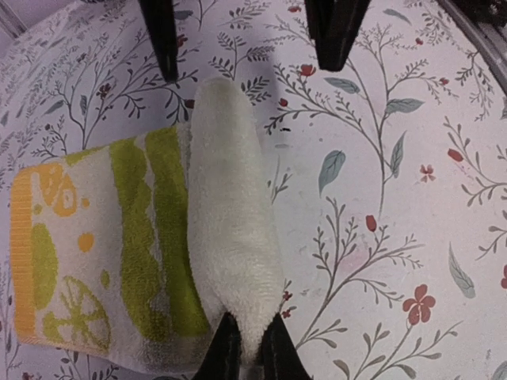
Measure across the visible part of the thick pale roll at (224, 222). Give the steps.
Physical span ≈ 3.2 cm
Opposite edges: (188, 229), (272, 214)
Span in pixels = √((272 − 188)² + (229 − 214)²) = 85 px
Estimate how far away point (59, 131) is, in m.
0.19
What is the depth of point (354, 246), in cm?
12.0
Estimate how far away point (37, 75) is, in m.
0.25
